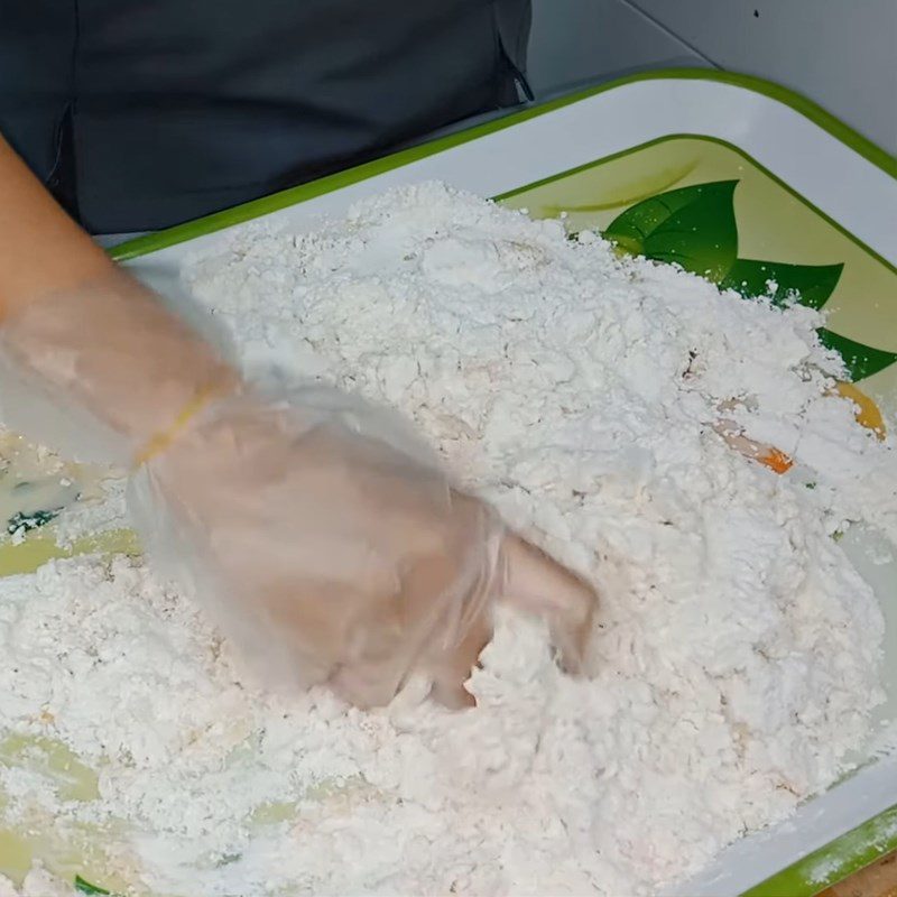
**How far does the transparent plastic glove seen at (343,548) lie from the point of view of this shot?
(A) 37.9 inches
(B) 22.6 inches**
(B) 22.6 inches

